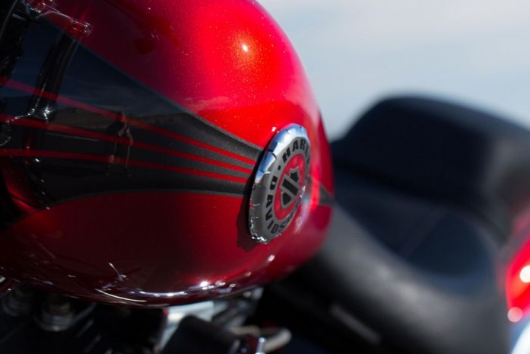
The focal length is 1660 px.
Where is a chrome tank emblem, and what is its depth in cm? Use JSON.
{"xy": [278, 183], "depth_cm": 123.5}
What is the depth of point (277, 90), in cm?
122.2
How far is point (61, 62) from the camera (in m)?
1.141
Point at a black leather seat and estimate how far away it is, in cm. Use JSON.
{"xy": [430, 229], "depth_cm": 186.0}
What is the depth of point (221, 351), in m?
1.362
